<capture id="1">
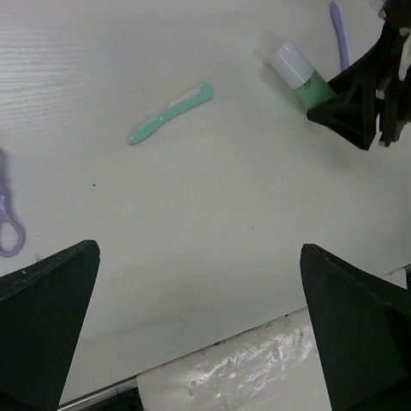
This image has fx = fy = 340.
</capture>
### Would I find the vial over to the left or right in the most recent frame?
right

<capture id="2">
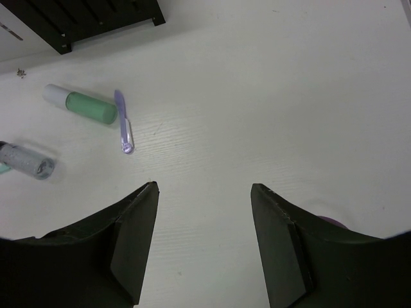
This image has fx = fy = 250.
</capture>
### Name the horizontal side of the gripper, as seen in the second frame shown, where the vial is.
left

